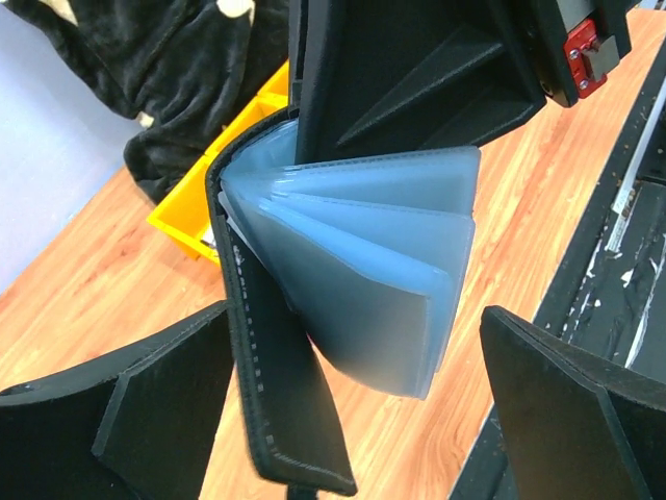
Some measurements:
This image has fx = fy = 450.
* **distant one of the holder at (353, 359), the black cover at (275, 385):** The holder.
* **farther from camera (the point at (564, 366) vs the point at (241, 66)):** The point at (241, 66).
* **the point at (73, 360) z distance from camera:** 60.1cm.
* **viewer distance to the point at (46, 118):** 68.2cm.
* **which nearer the point at (614, 316) or the point at (545, 30):** The point at (545, 30).
* **sensor-to-point at (659, 59) distance:** 57.8cm.
